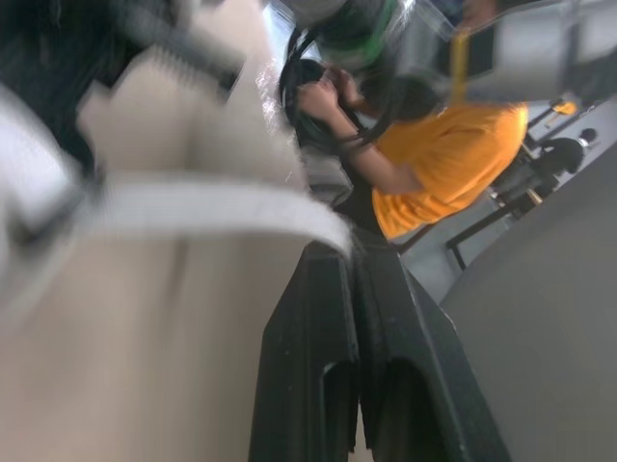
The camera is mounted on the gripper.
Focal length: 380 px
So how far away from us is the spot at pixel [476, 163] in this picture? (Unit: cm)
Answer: Roughly 89.6 centimeters.
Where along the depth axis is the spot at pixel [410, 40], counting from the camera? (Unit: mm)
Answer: Roughly 255 millimeters.
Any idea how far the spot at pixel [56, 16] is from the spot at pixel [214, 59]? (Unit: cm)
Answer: Roughly 4.5 centimeters.
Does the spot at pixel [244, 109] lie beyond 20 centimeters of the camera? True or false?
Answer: True.
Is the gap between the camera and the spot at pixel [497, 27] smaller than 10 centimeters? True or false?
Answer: False.
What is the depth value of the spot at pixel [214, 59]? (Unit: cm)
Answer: Roughly 12.5 centimeters.
